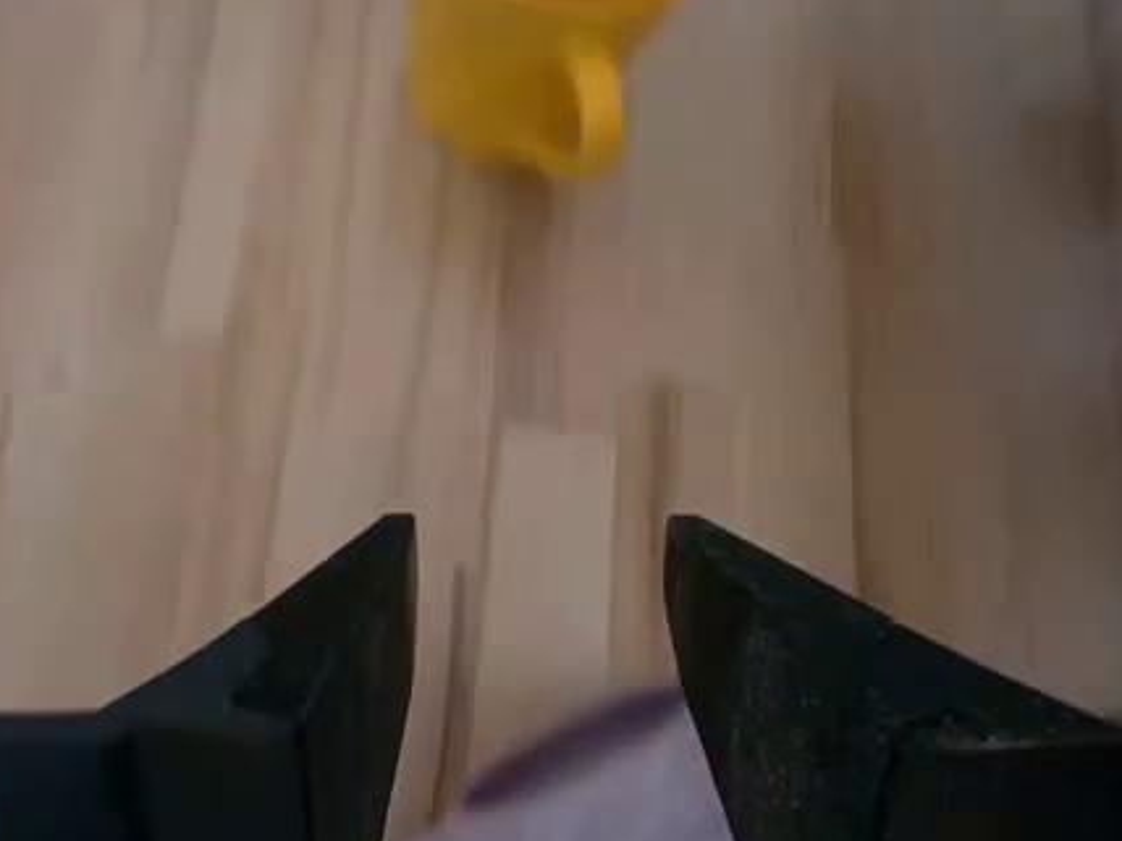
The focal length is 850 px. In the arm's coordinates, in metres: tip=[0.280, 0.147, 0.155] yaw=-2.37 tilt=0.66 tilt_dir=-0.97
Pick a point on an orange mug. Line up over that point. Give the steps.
Orange mug: pixel (538, 30)
Going straight down, the gripper lands at: (448, 631)
Error right in the image: about 0.016 m
Error up in the image: about 0.157 m
Image right, in the arm's axes = (cos(yaw), sin(yaw)) = (cos(-2.37), sin(-2.37)) = (-0.717, -0.697)
Image up, in the arm's axes = (-sin(yaw), cos(yaw)) = (0.697, -0.717)
Move = error right * image right + error up * image up = 0.016 * (-0.717, -0.697) + 0.157 * (0.697, -0.717) = (0.098, -0.124) m
Goal = tip + move = (0.280, 0.147) + (0.098, -0.124) = (0.378, 0.023) m
Length of the move = sqrt(0.098^2 + (-0.124)^2) = 0.158 m
Already lined up (within 0.02 m)? 0.158 >= 0.02, so no
